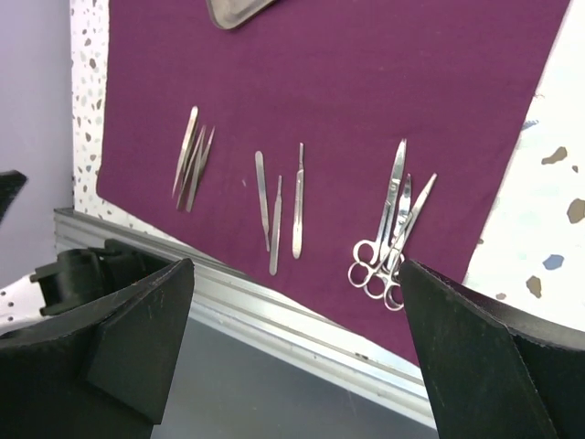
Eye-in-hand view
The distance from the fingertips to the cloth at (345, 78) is 290 millimeters.
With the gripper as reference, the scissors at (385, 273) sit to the right.
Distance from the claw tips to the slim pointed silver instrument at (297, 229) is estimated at 280 millimeters.
